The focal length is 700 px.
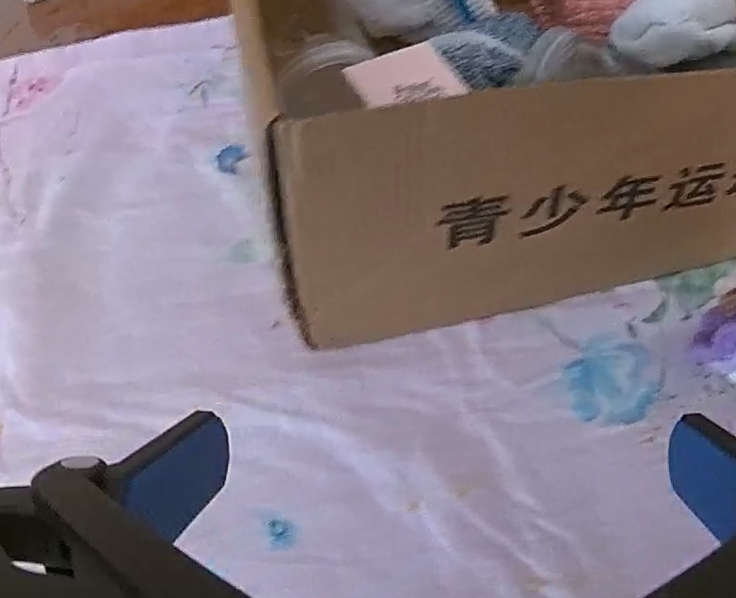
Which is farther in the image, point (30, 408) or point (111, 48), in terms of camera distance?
point (111, 48)

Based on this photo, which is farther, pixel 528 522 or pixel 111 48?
pixel 111 48

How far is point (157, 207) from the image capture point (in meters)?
0.303

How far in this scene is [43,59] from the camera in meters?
0.374

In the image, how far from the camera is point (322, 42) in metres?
0.302

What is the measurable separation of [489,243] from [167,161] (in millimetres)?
171

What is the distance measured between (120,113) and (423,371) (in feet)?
0.702

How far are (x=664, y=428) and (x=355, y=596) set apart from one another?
0.397 feet

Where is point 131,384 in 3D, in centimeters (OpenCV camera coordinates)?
(-8.8, 3.2, 25.0)

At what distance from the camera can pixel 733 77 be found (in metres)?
0.185

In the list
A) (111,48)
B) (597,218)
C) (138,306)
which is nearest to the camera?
(597,218)

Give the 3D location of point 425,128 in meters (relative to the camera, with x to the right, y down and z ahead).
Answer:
(0.015, -0.045, 0.181)

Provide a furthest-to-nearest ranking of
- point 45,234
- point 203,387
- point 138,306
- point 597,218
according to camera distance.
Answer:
point 45,234, point 138,306, point 203,387, point 597,218

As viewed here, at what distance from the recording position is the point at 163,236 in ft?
0.957

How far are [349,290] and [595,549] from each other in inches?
4.60

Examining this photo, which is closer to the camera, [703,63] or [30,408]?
[30,408]

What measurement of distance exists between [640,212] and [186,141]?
213 mm

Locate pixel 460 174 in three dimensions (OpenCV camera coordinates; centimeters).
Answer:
(2.6, -3.6, 19.9)

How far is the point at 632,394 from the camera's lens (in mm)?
240

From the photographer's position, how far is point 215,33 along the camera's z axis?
383 mm

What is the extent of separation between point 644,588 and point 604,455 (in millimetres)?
49

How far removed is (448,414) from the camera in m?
0.239

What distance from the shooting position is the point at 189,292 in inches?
10.82
